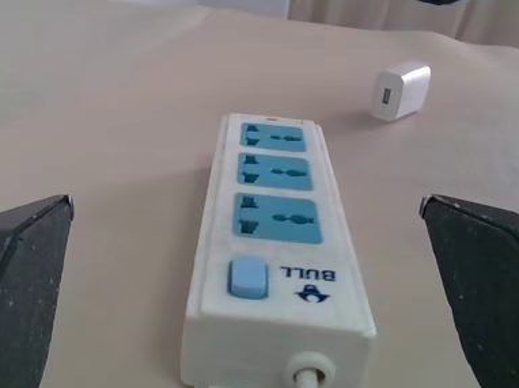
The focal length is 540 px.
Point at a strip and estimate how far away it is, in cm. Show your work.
Location: (276, 243)
Opposite edges: (196, 258), (363, 281)
Apparent size = sqrt((363 - 196)**2 + (281 - 258)**2) = 169 px
Actual size ~ 5.5 cm
Depth = focal length * actual size / apparent size = 540 * 5.5 / 169 = 17.6 cm
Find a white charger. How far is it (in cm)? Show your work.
Location: (398, 92)
Opposite edges: (397, 119), (405, 65)
Apparent size = sqrt((405 - 397)**2 + (119 - 65)**2) = 55 px
Actual size ~ 4.0 cm
Depth = focal length * actual size / apparent size = 540 * 4.0 / 55 = 39.3 cm
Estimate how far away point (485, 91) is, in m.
0.496
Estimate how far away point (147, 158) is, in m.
0.327
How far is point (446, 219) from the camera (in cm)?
9.6
